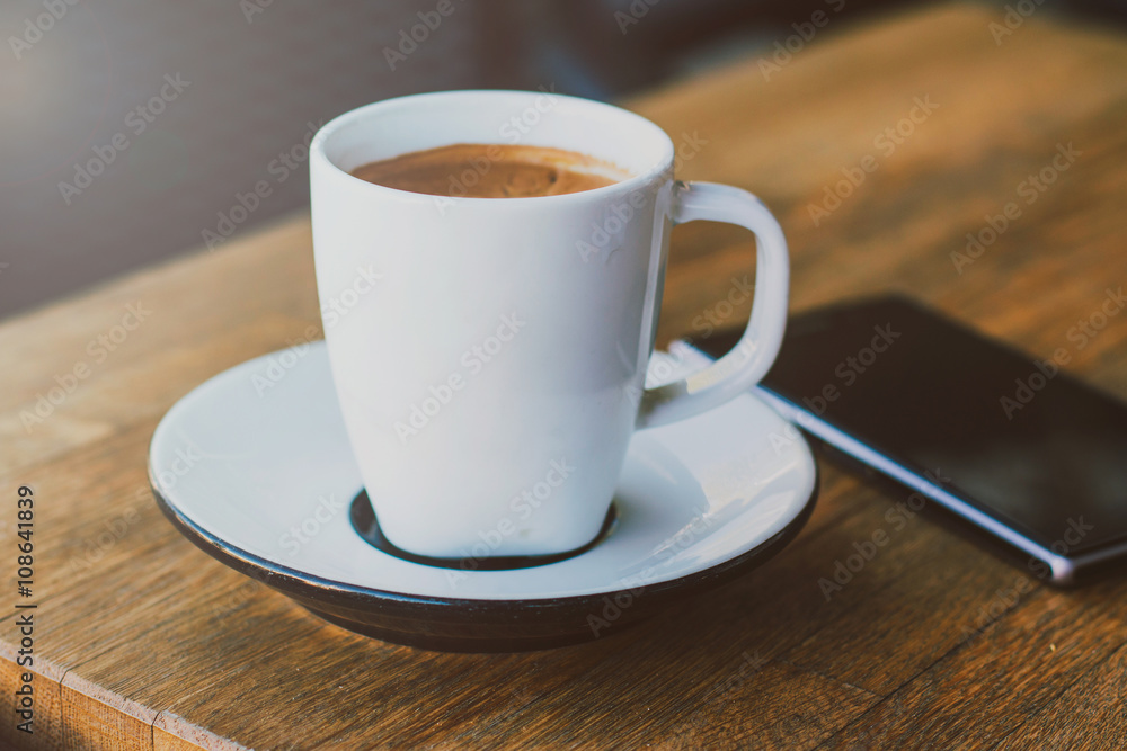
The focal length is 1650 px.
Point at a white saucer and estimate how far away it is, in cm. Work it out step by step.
Pixel: (311, 550)
Edge pixels: (153, 486), (793, 532)
Apparent size = sqrt((793 - 153)**2 + (532 - 486)**2) = 642 px
Real size ~ 13.8 cm
Distance = focal length * real size / apparent size = 1650 * 13.8 / 642 = 35.5 cm
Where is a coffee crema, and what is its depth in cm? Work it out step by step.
Pixel: (491, 172)
Edge pixels: (352, 172), (629, 175)
Apparent size = sqrt((629 - 352)**2 + (175 - 172)**2) = 277 px
Real size ~ 6.2 cm
Distance = focal length * real size / apparent size = 1650 * 6.2 / 277 = 36.9 cm
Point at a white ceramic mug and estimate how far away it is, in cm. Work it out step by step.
Pixel: (509, 318)
Edge pixels: (469, 557), (550, 95)
Apparent size = sqrt((550 - 469)**2 + (557 - 95)**2) = 469 px
Real size ~ 9.8 cm
Distance = focal length * real size / apparent size = 1650 * 9.8 / 469 = 34.5 cm
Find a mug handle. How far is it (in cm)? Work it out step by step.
Pixel: (759, 321)
Edge pixels: (707, 409), (752, 195)
Apparent size = sqrt((752 - 707)**2 + (409 - 195)**2) = 219 px
Real size ~ 4.8 cm
Distance = focal length * real size / apparent size = 1650 * 4.8 / 219 = 36.2 cm
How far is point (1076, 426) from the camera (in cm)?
42.5
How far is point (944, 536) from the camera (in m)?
0.397
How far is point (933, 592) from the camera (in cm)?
37.7
